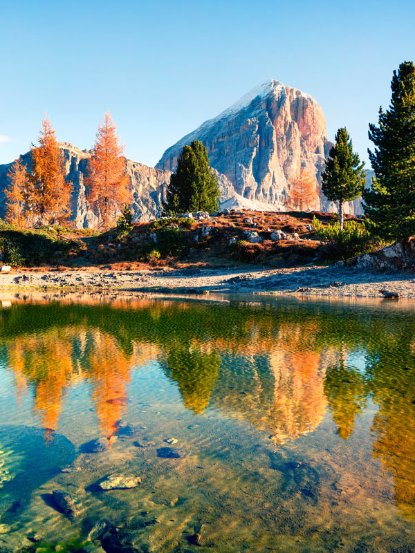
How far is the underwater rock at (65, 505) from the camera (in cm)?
427.7
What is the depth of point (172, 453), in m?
5.367
